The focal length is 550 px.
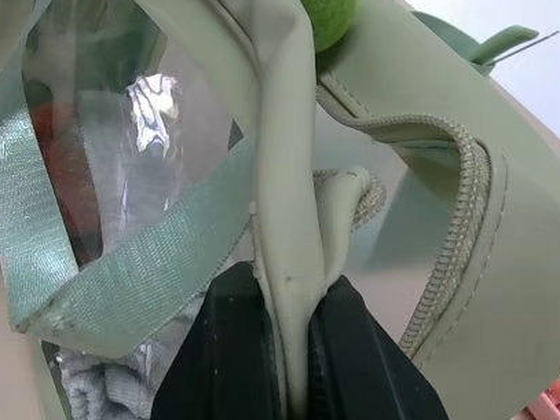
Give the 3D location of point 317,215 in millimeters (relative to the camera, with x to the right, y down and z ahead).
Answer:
(5, 1, 84)

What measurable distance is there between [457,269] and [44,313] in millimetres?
92

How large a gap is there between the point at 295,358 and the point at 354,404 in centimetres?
1.1

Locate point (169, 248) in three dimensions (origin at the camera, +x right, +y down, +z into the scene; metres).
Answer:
(-0.024, 0.008, 0.115)

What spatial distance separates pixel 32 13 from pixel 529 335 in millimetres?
162

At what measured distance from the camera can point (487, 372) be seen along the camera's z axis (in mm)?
103

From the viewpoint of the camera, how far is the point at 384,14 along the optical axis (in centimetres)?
12.8

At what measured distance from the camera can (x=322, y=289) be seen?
7.8 cm

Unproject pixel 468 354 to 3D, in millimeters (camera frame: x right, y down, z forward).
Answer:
(33, 25, 99)

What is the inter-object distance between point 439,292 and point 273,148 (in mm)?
36

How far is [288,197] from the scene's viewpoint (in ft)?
0.266

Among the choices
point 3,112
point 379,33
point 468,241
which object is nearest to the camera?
point 468,241

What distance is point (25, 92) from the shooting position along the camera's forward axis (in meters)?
0.181

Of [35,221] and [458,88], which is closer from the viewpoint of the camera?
[458,88]

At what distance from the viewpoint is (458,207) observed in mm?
94

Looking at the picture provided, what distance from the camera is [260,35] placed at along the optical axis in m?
0.110

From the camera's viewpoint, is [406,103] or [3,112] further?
[3,112]

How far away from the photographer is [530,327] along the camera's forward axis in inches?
4.02

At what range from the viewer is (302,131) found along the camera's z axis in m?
0.090

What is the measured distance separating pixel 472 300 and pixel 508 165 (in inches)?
0.95

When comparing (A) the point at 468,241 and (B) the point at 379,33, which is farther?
(B) the point at 379,33

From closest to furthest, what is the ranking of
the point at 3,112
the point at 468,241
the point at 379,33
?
the point at 468,241 < the point at 379,33 < the point at 3,112
